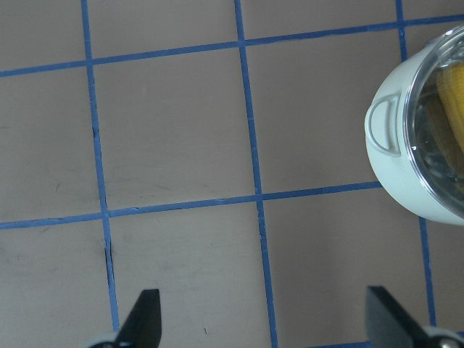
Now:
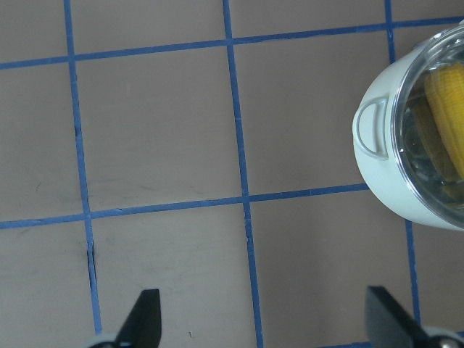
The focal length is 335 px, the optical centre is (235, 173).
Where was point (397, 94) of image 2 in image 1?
[409, 91]
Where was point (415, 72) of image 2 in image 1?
[427, 69]
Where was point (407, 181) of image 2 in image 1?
[421, 178]
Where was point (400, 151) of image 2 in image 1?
[413, 148]
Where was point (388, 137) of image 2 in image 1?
[401, 134]
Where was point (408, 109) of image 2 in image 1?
[420, 107]
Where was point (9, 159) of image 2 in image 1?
[31, 160]
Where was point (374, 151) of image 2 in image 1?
[386, 148]
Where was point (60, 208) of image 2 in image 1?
[79, 207]
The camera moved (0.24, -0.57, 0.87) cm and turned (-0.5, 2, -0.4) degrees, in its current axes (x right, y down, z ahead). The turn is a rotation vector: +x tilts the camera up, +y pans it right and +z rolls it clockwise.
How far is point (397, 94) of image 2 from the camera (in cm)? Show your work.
Match in image 1: (409, 91)
Lens distortion: small
Without the rotation = (409, 91) rotated by (0.5, -2, 0.4) degrees = (395, 90)
Parallax in y = 90 - 94 = -4 px, too small to triangulate
Depth ≈ 36.9 cm
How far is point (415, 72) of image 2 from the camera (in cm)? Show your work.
Match in image 1: (427, 69)
Lens distortion: small
Without the rotation = (427, 69) rotated by (0.5, -2, 0.4) degrees = (413, 69)
Parallax in y = 69 - 72 = -3 px, too small to triangulate
Depth ≈ 37.1 cm
